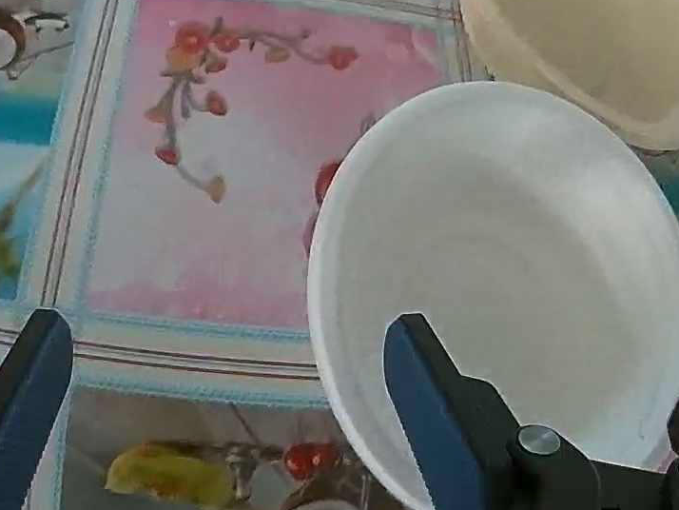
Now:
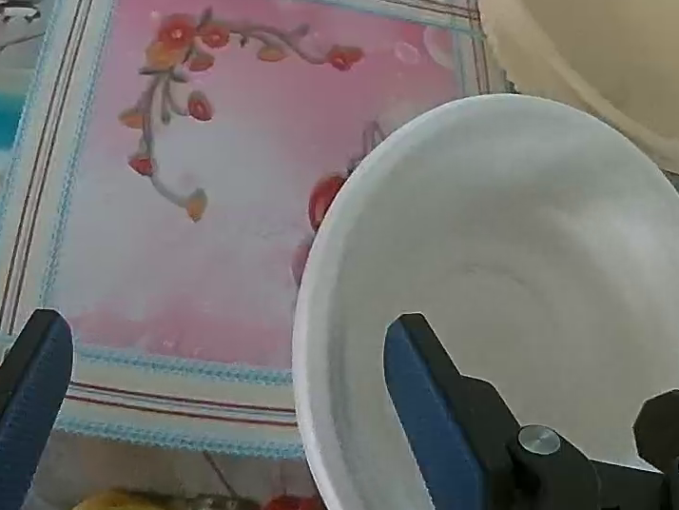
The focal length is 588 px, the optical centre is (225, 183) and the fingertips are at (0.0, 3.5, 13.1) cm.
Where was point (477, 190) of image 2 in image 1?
[461, 170]
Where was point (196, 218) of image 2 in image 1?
[217, 200]
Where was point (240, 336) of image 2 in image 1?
[259, 300]
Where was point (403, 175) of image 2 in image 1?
[393, 157]
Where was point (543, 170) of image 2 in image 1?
[521, 151]
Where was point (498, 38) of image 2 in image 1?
[478, 37]
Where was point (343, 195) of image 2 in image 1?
[340, 177]
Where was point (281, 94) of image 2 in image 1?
[287, 91]
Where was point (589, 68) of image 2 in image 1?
[562, 60]
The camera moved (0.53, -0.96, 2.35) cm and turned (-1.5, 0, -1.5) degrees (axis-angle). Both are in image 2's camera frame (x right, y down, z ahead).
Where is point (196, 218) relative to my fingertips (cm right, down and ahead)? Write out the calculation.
Match in image 1: (217, 200)
Lens distortion: small
With the camera's turn undone = (217, 200) rotated by (1.5, 0, 1.5) degrees = (217, 184)
Shift in y = 184 - 218 = -34 px
Pixels from centre = 184 - 183 = 1 px
Depth = (focal length × move down - pixels from centre × move ahead) / shift = (588 × (-0.96) - 1 × 2.35) / (-34) = (-564.48 - 2.35) / (-34) = -566.83 / (-34) = 16.7 cm
Right of the camera = (x - centre x) × depth / focal length = (196 - 225) × 16.7 / 588 = -0.8 cm
Down from the camera = (y - centre y) × depth / focal length = (218 - 183) × 16.7 / 588 = 1.0 cm
From the fingertips = (right, down, depth) - fingertips = (-0.8, 1.0, 16.7) - (0.0, 3.5, 13.1) = (-0.8, -2.5, 3.6) cm
Between the fingers? no
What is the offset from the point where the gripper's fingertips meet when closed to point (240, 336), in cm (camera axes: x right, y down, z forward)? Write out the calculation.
Match in image 1: (259, 300)
Lens distortion: small
With the camera's turn undone = (259, 300) rotated by (1.5, 0, 1.5) degrees = (256, 285)
Shift in y = 285 - 336 = -51 px
Pixels from centre = 285 - 183 = 102 px
Depth = (focal length × move down - pixels from centre × move ahead) / shift = (588 × (-0.96) - 102 × 2.35) / (-51) = (-564.48 - 239.7) / (-51) = -804.18 / (-51) = 15.8 cm
Right of the camera = (x - centre x) × depth / focal length = (240 - 225) × 15.8 / 588 = 0.4 cm
Down from the camera = (y - centre y) × depth / focal length = (336 - 183) × 15.8 / 588 = 4.1 cm
From the fingertips = (right, down, depth) - fingertips = (0.4, 4.1, 15.8) - (0.0, 3.5, 13.1) = (0.4, 0.6, 2.7) cm
Between the fingers? no
